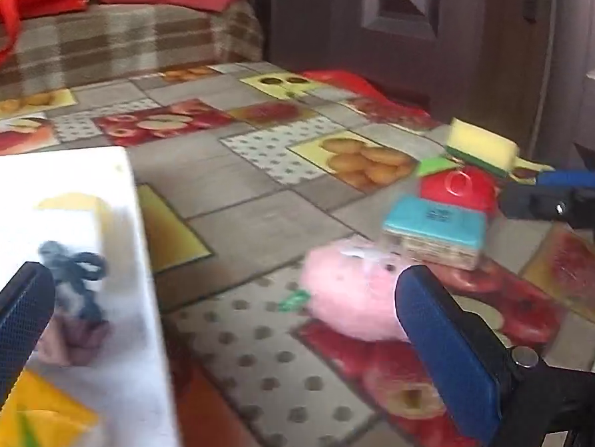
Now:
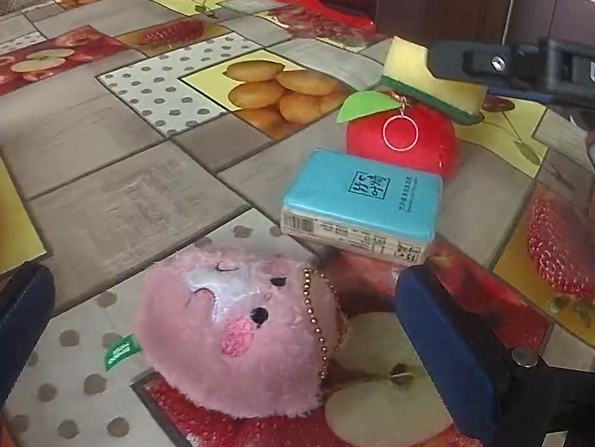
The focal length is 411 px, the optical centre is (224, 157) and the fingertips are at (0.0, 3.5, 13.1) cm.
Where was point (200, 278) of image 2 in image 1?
[349, 250]
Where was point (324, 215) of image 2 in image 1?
[410, 231]
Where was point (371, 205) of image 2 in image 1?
[440, 226]
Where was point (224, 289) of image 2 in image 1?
[366, 255]
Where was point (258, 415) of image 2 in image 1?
[385, 339]
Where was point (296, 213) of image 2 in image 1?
[391, 231]
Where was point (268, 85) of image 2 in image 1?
[355, 157]
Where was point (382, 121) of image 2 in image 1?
[445, 175]
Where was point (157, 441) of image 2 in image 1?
[313, 363]
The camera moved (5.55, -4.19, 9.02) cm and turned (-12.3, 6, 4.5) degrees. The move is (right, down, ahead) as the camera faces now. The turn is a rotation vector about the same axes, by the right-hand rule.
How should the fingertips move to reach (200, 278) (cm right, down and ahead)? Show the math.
Same point in image 1: (349, 250)
Lens distortion: small
Corrected for the turn = (349, 250) rotated by (12.3, -6, -4.5) degrees = (304, 151)
Parallax in y = 151 − 278 = -127 px
Pixels from centre = 151 − 157 = -6 px
Depth = (focal length × move down − pixels from centre × move ahead) / parallax = (411 × (-4.19) − (-6) × 9.02) / (-127) = (-1722.09 − (-54.12)) / (-127) = -1667.97 / (-127) = 13.1 cm
Right of the camera = (x − centre x) × depth / focal length = (200 − 224) × 13.1 / 411 = -0.8 cm
Down from the camera = (y − centre y) × depth / focal length = (278 − 157) × 13.1 / 411 = 3.9 cm
From the fingertips = (right, down, depth) − fingertips = (-0.8, 3.9, 13.1) − (0.0, 3.5, 13.1) = (-0.8, 0.4, 0.0) cm
Between the fingers? yes
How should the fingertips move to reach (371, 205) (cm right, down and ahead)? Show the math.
Same point in image 1: (440, 226)
Lens distortion: too large to triangulate
Estimated depth ≈ 17.9 cm
Right of the camera ≈ 6.7 cm
Down from the camera ≈ 2.2 cm
From the fingertips = (right, down, depth) − fingertips = (6.7, 2.2, 17.9) − (0.0, 3.5, 13.1) = (6.7, -1.3, 4.8) cm
Between the fingers? no
